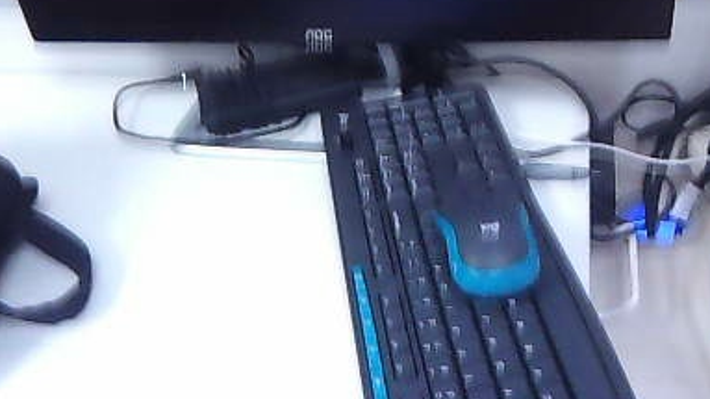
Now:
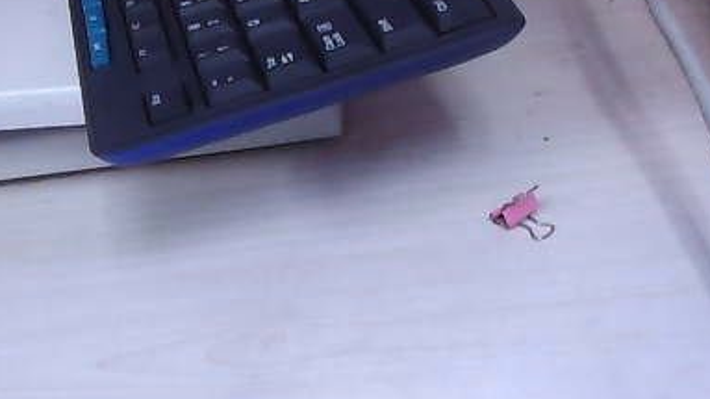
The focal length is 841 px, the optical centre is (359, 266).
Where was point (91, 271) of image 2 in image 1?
out of view
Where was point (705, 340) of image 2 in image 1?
out of view
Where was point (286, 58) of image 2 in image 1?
out of view
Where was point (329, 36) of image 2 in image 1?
out of view
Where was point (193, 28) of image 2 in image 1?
out of view
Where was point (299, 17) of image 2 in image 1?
out of view
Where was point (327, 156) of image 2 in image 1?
out of view
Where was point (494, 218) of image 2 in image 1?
out of view
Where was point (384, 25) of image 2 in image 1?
out of view
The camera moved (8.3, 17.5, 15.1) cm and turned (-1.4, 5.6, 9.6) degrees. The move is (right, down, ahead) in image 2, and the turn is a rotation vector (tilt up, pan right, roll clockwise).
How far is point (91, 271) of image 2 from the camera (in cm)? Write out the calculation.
In image 1: out of view, so can't triangulate
Estimated depth ≈ 32.3 cm
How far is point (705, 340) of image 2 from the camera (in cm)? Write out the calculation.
In image 1: out of view, so can't triangulate
Estimated depth ≈ 25.2 cm
